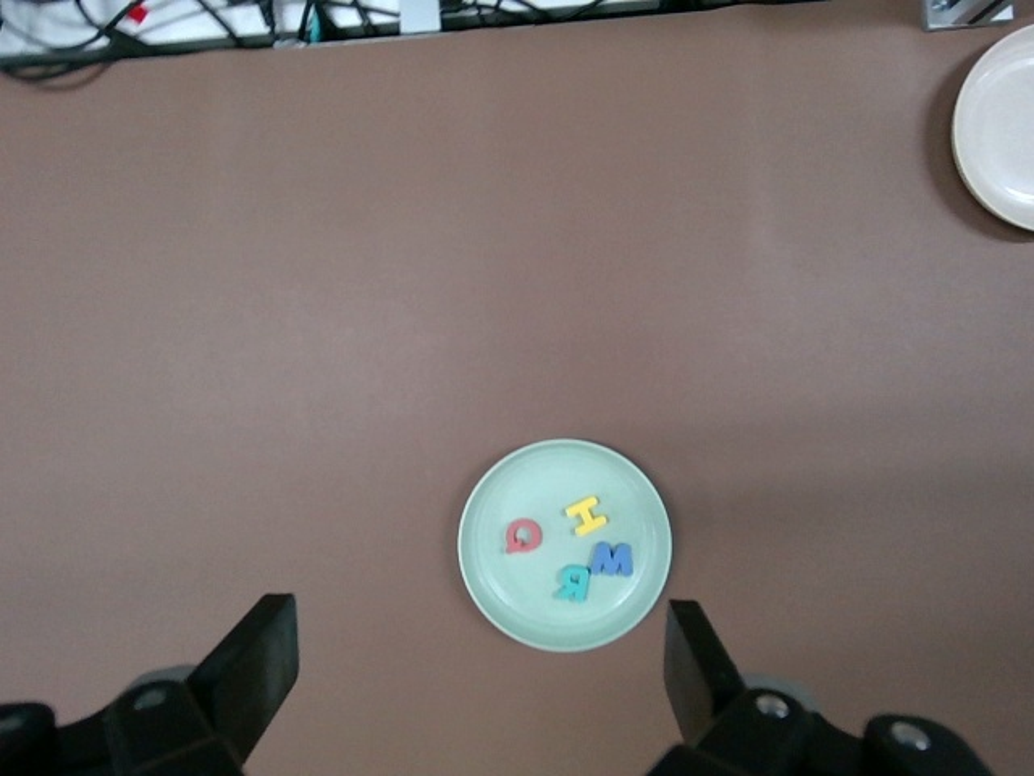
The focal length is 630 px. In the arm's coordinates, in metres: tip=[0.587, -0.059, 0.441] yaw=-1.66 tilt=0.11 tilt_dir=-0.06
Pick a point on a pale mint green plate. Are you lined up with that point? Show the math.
Pale mint green plate: at (546, 476)
Going straight down, the gripper lands at: (514, 470)
Offset right in the picture: about 0.031 m
Offset up in the picture: about -0.006 m
Picture right, in the arm's axes = (cos(yaw), sin(yaw)) = (cos(-1.66), sin(-1.66)) = (-0.089, -0.996)
Picture up, in the arm's axes = (-sin(yaw), cos(yaw)) = (0.996, -0.089)
Move = offset right * picture right + offset up * picture up = 0.031 * (-0.089, -0.996) + (-0.006) * (0.996, -0.089) = (-0.009, -0.030) m
New position = tip + move = (0.587, -0.059) + (-0.009, -0.030) = (0.578, -0.089) m
Length of the move = sqrt((-0.009)^2 + (-0.030)^2) = 0.031 m
Lined up (within 0.02 m)? 0.031 >= 0.02, so no
